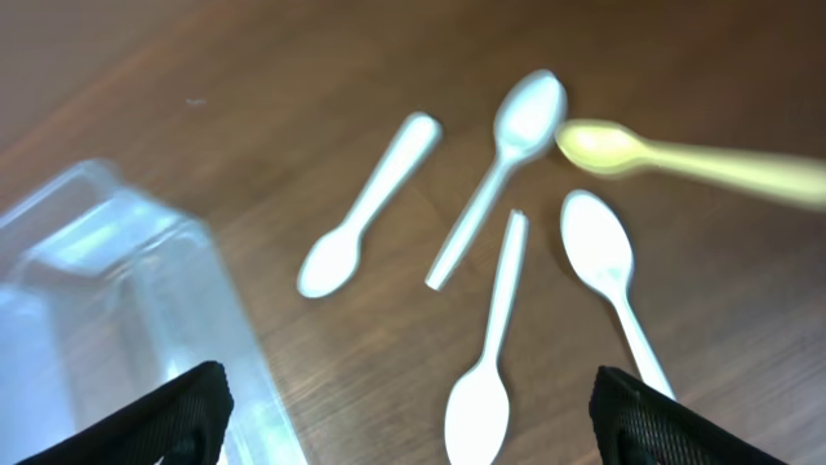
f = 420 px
On the horizontal axis of the image, the gripper is positioned relative to the yellow handle at pixel (x=784, y=178) on the left.
To reach the small white spoon at pixel (x=331, y=262), the longer white spoon at pixel (x=532, y=110) would have to move horizontally in the image, toward the left.
The answer for where the longer white spoon at pixel (x=532, y=110) is vertically in the image relative to the small white spoon at pixel (x=331, y=262) is up.
The vertical direction in the picture that takes the small white spoon at pixel (x=331, y=262) to the yellow handle at pixel (x=784, y=178) is up.
